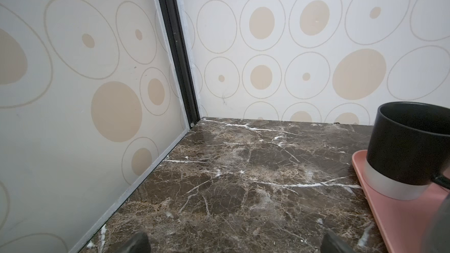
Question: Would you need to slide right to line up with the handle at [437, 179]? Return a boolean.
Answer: True

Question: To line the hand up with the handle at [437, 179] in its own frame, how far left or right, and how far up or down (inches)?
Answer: To line the gripper up with the handle at [437, 179] in its own frame, it should move 9.4 inches to the right and 1.5 inches down.

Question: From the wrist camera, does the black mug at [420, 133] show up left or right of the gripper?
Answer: With the gripper as reference, the black mug at [420, 133] sits to the right.

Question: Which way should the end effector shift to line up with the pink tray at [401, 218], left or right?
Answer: Relative to the end effector, the pink tray at [401, 218] falls on the right.

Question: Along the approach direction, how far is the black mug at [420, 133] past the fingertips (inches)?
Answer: The forward distance from the fingertips along the approach axis to the black mug at [420, 133] is 4.1 inches.

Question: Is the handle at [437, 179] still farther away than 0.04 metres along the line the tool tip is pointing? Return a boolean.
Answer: True

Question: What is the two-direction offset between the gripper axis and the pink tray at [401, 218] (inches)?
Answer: To line the gripper up with the pink tray at [401, 218] in its own frame, it should move 8.2 inches to the right and 3.4 inches down.

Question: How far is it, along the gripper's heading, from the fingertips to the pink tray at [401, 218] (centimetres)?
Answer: The approach depth from the fingertips to the pink tray at [401, 218] is about 8.9 centimetres.

